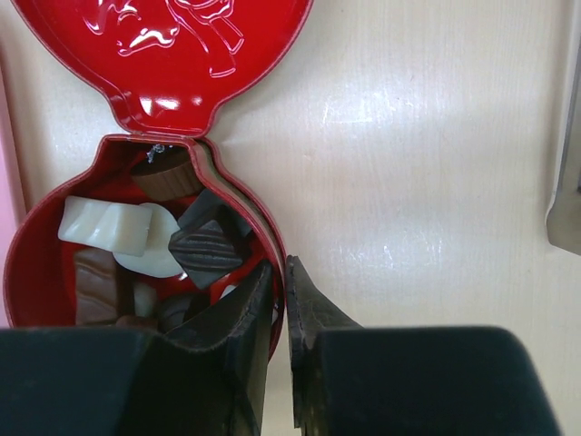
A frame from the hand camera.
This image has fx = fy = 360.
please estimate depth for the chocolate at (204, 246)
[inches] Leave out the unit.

5.6

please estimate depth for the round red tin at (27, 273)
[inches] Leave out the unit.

5.8

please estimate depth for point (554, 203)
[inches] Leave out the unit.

6.8

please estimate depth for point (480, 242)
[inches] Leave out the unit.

7.0

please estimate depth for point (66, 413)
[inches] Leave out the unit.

1.3

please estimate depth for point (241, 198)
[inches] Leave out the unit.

5.9

